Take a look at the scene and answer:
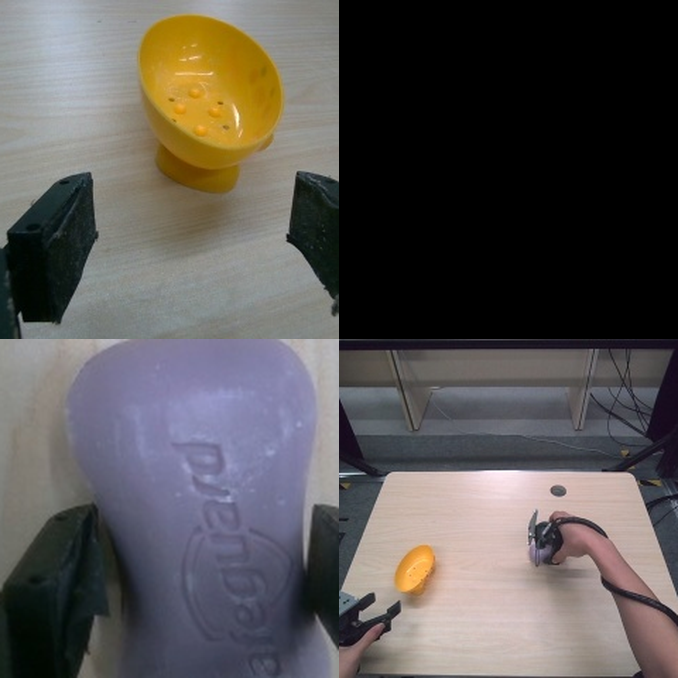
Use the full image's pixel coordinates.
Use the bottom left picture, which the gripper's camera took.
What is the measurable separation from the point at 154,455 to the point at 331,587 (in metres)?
0.040

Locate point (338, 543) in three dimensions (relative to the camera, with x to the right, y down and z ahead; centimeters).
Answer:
(3.0, 0.6, 8.1)

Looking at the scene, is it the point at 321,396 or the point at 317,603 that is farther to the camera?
the point at 321,396

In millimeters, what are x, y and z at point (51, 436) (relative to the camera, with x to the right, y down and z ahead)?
(-28, -17, 108)

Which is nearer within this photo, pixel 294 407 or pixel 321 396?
pixel 294 407

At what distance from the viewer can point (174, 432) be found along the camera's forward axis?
0.071m

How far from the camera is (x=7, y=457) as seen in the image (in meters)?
0.107

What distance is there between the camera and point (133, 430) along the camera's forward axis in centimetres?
7.1

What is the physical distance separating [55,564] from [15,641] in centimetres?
1.3

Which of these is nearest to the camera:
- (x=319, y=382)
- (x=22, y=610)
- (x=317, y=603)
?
(x=22, y=610)

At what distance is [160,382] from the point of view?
0.232ft

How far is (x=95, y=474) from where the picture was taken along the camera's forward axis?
0.077m

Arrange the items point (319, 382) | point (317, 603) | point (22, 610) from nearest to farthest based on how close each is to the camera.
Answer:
point (22, 610) < point (317, 603) < point (319, 382)

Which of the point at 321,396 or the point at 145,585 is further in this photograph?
the point at 321,396

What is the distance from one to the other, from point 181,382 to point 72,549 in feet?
0.108

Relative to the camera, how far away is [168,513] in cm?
7.4

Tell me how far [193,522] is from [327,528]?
28 mm

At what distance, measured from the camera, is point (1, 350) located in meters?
0.102

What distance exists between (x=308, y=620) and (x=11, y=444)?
2.98 inches

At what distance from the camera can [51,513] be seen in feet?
0.367

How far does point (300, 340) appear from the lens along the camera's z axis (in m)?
0.116

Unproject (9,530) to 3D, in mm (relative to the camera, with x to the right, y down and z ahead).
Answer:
(-39, 5, 110)
